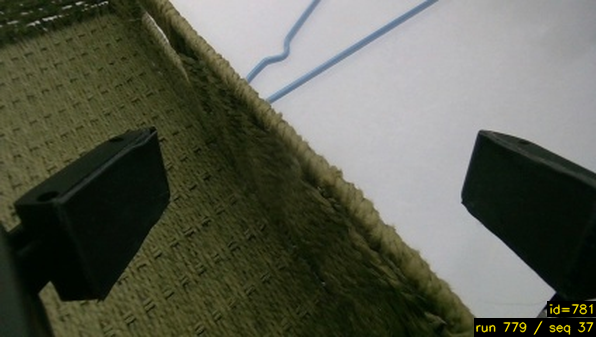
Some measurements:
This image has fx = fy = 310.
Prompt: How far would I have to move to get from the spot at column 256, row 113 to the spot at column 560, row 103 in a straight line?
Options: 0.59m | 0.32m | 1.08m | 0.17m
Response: 0.32m

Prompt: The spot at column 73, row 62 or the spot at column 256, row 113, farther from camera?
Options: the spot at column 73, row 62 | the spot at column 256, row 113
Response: the spot at column 73, row 62

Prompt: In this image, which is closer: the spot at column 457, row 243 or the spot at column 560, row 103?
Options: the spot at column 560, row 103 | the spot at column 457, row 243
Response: the spot at column 457, row 243

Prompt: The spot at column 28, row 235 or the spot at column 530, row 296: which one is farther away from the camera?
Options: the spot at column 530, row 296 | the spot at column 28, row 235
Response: the spot at column 530, row 296

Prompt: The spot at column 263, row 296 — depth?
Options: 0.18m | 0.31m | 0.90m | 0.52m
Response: 0.18m

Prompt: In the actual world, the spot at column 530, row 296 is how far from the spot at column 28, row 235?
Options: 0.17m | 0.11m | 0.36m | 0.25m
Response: 0.25m

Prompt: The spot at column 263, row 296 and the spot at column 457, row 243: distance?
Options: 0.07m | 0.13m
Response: 0.13m

